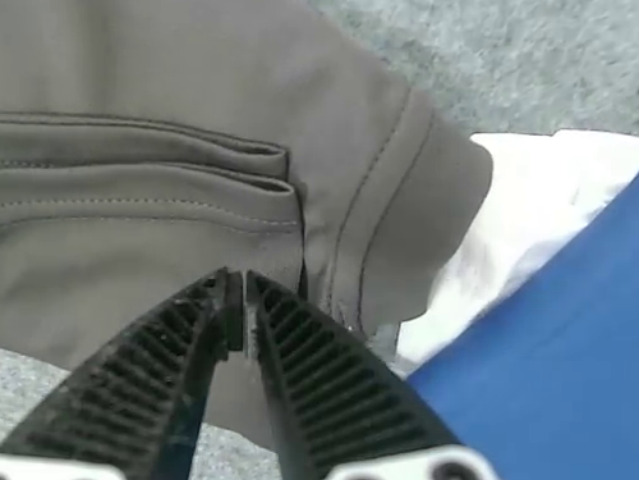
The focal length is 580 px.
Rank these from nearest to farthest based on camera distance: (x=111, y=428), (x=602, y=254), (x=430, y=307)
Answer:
(x=111, y=428) < (x=602, y=254) < (x=430, y=307)

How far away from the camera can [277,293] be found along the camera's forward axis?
126 millimetres

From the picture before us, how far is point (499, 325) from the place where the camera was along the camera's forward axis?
154 mm

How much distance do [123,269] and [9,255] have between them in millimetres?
32

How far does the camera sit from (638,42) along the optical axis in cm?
14.5

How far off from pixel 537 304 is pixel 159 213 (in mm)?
100

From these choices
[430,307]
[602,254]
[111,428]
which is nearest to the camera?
[111,428]

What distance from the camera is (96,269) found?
0.535 feet

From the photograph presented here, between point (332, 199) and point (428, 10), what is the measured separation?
0.051 metres

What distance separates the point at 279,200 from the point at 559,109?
0.248 ft

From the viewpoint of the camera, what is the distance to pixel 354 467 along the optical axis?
0.260ft

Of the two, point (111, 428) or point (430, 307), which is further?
point (430, 307)

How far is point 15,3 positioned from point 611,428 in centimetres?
18.3

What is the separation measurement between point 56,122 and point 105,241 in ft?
0.115

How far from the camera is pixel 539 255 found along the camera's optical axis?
15.1 centimetres

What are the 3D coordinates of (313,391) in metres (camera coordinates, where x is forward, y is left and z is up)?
(0.097, 0.001, -0.025)

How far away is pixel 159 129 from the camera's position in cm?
14.5

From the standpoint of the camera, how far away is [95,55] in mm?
137

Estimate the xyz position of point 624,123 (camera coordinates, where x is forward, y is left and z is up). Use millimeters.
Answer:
(155, -78, 30)

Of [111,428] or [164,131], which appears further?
[164,131]

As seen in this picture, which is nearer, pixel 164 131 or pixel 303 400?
pixel 303 400

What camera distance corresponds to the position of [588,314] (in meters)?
0.143

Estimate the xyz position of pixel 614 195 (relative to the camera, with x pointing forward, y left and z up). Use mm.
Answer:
(152, -74, 11)
